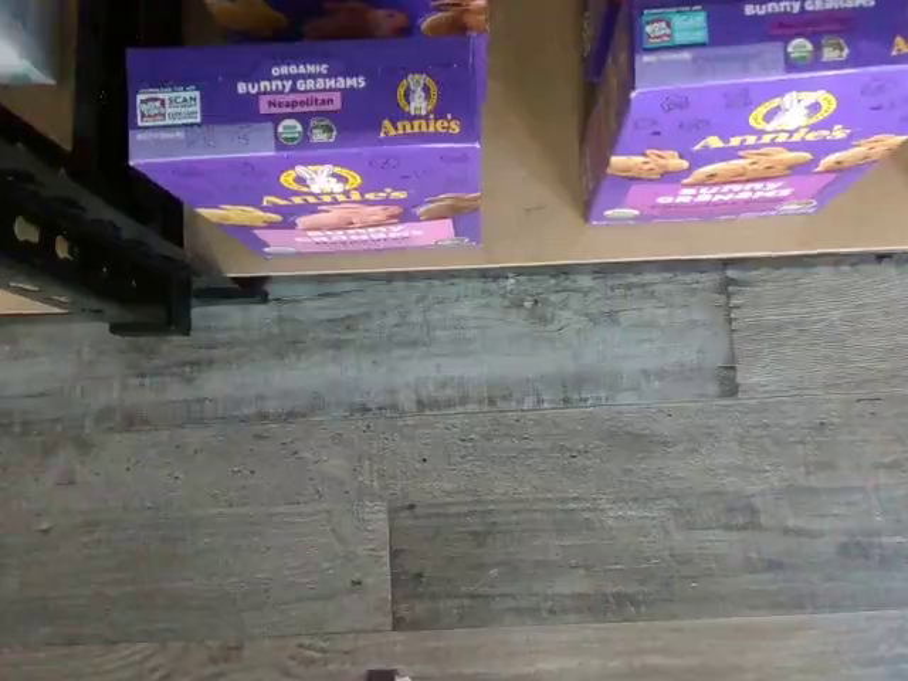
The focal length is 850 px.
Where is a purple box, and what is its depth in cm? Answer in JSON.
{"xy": [309, 148], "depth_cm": 33.1}
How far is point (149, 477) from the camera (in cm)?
59.2
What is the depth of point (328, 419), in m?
0.591
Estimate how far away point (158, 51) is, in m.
0.336
